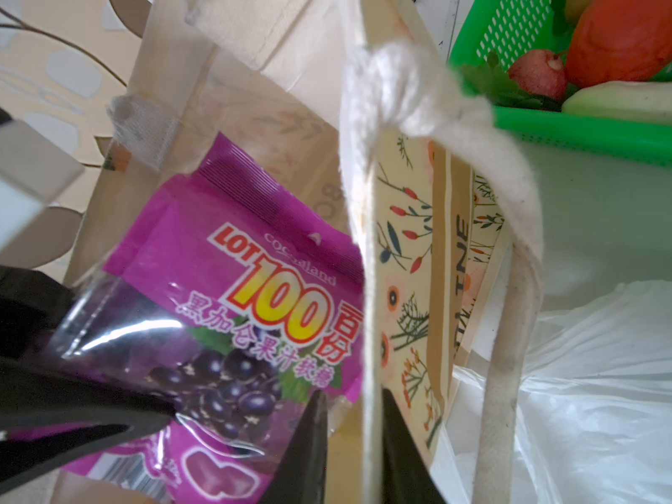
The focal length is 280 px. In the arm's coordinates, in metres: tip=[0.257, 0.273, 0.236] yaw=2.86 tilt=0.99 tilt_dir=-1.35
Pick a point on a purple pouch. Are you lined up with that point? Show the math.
Purple pouch: at (219, 317)
Where the gripper would land, going straight down: (404, 393)
Error right in the picture ≈ -0.056 m
Error up in the picture ≈ 0.029 m
Picture right, in the arm's axes = (cos(yaw), sin(yaw)) = (cos(2.86), sin(2.86)) = (-0.961, 0.278)
Picture up, in the arm's axes = (-sin(yaw), cos(yaw)) = (-0.278, -0.961)
Move = error right * picture right + error up * picture up = -0.056 * (-0.961, 0.278) + 0.029 * (-0.278, -0.961) = (0.046, -0.043) m
Target = tip + move = (0.257, 0.273) + (0.046, -0.043) = (0.303, 0.230) m
Distance to move = sqrt(0.046^2 + (-0.043)^2) = 0.063 m
Lined up (within 0.02 m)? 0.063 >= 0.02, so no
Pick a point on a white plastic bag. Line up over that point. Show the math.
White plastic bag: at (630, 405)
Where the gripper would land, going straight down: (404, 393)
Error right in the picture ≈ 0.091 m
Error up in the picture ≈ -0.016 m
Picture right, in the arm's axes = (cos(yaw), sin(yaw)) = (cos(2.86), sin(2.86)) = (-0.961, 0.278)
Picture up, in the arm's axes = (-sin(yaw), cos(yaw)) = (-0.278, -0.961)
Move = error right * picture right + error up * picture up = 0.091 * (-0.961, 0.278) + (-0.016) * (-0.278, -0.961) = (-0.083, 0.041) m
Target = tip + move = (0.257, 0.273) + (-0.083, 0.041) = (0.174, 0.314) m
Distance to move = sqrt((-0.083)^2 + 0.041^2) = 0.093 m
Lined up already (within 0.02 m)? 0.093 >= 0.02, so no
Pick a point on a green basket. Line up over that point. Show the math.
Green basket: at (507, 27)
Where the gripper would land, going straight down: (404, 393)
Error right in the picture ≈ 0.078 m
Error up in the picture ≈ 0.288 m
Picture right, in the arm's axes = (cos(yaw), sin(yaw)) = (cos(2.86), sin(2.86)) = (-0.961, 0.278)
Picture up, in the arm's axes = (-sin(yaw), cos(yaw)) = (-0.278, -0.961)
Move = error right * picture right + error up * picture up = 0.078 * (-0.961, 0.278) + 0.288 * (-0.278, -0.961) = (-0.155, -0.255) m
Target = tip + move = (0.257, 0.273) + (-0.155, -0.255) = (0.102, 0.018) m
Distance to move = sqrt((-0.155)^2 + (-0.255)^2) = 0.298 m
Lined up already (within 0.02 m)? 0.298 >= 0.02, so no
